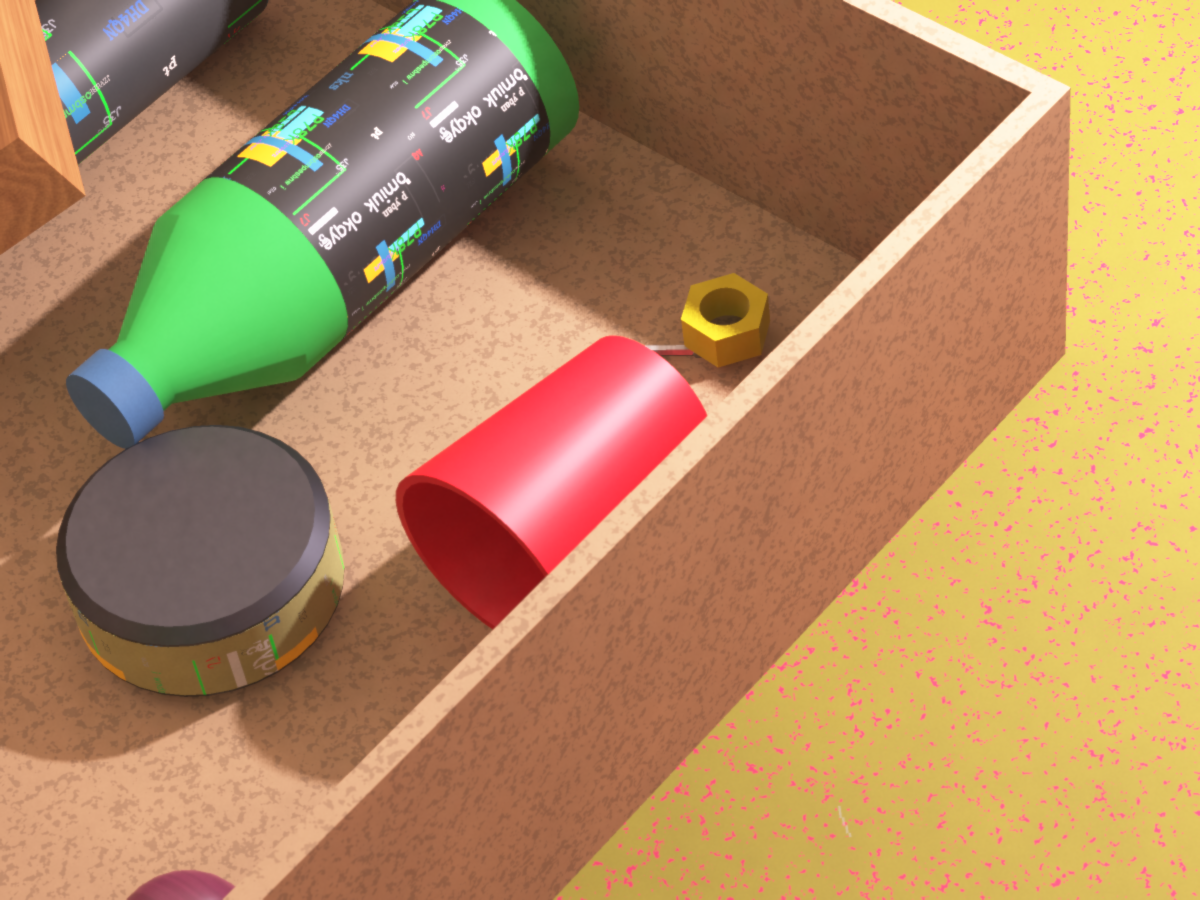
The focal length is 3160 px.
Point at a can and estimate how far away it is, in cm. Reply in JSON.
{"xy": [201, 560], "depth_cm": 95.7}
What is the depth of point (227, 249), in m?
0.988
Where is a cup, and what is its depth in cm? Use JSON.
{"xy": [544, 473], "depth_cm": 92.6}
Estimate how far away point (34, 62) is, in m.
1.032
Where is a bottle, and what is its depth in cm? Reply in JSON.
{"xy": [331, 209], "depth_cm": 100.2}
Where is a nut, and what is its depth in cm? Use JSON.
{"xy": [724, 303], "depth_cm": 103.5}
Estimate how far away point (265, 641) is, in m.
0.952
